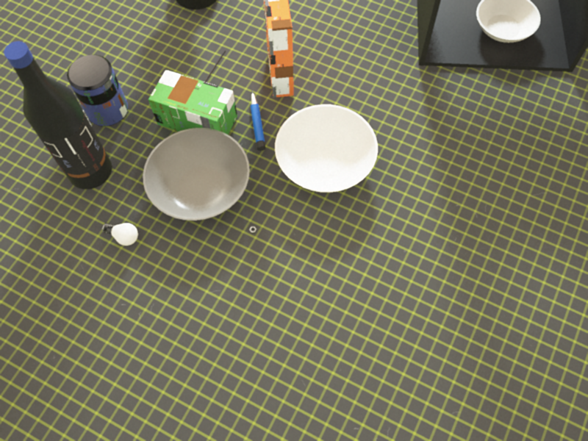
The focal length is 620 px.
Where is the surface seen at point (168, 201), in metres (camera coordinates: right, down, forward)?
(-0.206, -0.031, 1.010)

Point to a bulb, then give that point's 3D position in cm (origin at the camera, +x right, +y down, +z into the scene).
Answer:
[121, 233], at (-27.1, 2.0, 96.5)

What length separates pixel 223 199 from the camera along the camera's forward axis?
1.02 m

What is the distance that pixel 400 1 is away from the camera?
1.21 meters

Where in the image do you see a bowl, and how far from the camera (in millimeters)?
[508,19], 1171 millimeters

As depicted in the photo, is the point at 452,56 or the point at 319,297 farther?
the point at 452,56

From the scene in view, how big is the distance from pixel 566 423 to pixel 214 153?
2.232 feet

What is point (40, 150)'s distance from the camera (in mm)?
1075

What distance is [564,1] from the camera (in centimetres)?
116.6

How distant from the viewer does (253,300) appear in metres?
0.95

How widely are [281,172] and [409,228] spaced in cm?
23.5

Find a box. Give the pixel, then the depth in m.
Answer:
[192, 104], 1.022 m

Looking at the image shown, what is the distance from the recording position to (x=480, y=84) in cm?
112.2

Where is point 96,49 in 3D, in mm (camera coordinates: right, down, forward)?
(-376, -325, 1171)

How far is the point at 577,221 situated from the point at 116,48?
88.0 cm

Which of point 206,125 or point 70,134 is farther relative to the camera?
point 206,125

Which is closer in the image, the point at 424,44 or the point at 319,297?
the point at 319,297

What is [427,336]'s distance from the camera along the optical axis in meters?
0.92

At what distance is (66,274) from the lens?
0.97 m

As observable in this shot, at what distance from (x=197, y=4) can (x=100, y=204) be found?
44.8 centimetres
